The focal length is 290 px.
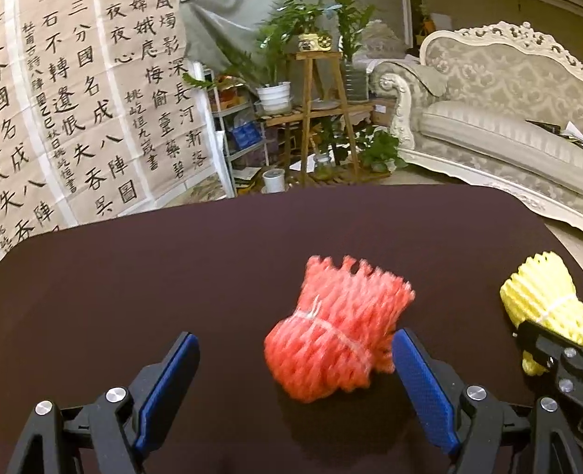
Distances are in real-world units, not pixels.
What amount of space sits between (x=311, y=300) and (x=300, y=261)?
9.2cm

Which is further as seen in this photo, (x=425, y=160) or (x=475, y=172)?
(x=425, y=160)

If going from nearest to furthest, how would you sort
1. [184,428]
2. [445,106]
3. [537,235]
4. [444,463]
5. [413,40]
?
[444,463] → [184,428] → [537,235] → [445,106] → [413,40]

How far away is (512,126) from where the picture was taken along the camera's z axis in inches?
41.99

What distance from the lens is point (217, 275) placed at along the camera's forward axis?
0.211 metres

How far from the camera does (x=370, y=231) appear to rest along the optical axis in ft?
0.767

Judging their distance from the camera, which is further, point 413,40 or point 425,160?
point 413,40

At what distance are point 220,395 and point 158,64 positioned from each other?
40.80 inches

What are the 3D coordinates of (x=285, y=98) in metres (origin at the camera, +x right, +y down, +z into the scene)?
(-0.026, -0.614, 1.160)

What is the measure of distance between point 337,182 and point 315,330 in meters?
1.435

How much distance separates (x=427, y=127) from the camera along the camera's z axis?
1.366m

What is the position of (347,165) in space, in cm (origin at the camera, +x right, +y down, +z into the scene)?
(29.8, -38.5, 147.7)

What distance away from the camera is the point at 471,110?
48.35 inches

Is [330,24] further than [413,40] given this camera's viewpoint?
No

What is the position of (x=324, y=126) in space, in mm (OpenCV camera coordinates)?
(160, -548, 1333)

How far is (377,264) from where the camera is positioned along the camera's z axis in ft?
0.660

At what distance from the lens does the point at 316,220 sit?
0.255 m

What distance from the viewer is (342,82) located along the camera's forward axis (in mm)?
1149

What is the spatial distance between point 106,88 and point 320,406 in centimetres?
99.8

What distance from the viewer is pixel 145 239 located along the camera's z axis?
26.5cm

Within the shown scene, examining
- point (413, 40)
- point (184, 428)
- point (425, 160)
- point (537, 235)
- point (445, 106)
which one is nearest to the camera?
point (184, 428)

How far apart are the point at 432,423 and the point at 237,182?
146.1 centimetres

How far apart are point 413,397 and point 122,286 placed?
0.753 ft
